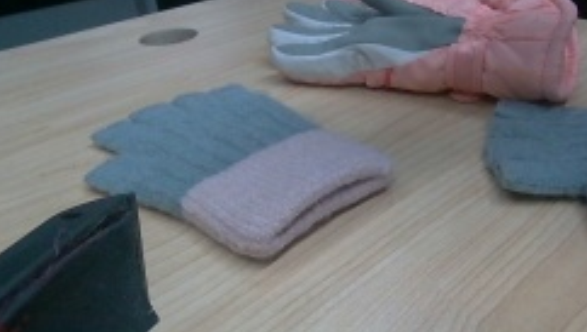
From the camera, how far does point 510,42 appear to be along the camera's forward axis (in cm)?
27.7

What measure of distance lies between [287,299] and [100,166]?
0.428 ft

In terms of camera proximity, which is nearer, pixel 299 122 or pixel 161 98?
pixel 299 122

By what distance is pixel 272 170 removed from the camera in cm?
22.7

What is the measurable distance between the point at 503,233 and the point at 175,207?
13.5 centimetres

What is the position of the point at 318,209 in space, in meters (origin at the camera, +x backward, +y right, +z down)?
(-0.212, 0.011, 0.018)

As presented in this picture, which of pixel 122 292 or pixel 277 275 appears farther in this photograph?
pixel 277 275

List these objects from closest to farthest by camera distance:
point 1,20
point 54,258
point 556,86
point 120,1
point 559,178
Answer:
1. point 54,258
2. point 559,178
3. point 556,86
4. point 1,20
5. point 120,1

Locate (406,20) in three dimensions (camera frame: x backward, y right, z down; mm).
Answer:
(-318, 69, -88)

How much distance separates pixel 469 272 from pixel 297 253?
0.065 m

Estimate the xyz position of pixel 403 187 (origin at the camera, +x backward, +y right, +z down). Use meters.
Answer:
(-0.235, 0.050, 0.010)

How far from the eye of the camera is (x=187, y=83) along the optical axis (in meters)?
0.370

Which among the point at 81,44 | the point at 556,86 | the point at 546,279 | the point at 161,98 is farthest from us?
the point at 81,44

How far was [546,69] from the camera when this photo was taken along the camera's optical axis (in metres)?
0.269

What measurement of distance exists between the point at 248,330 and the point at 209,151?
11.1cm

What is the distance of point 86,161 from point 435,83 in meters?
0.197

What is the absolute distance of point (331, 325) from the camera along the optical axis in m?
0.168

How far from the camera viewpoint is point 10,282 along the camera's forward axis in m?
0.067

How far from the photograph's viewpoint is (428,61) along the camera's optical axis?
0.302 m

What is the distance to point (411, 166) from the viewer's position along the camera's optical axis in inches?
9.87

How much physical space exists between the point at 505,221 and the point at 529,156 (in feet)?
0.141

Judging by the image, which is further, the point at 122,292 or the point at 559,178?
the point at 559,178

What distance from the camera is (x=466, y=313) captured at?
0.166 meters
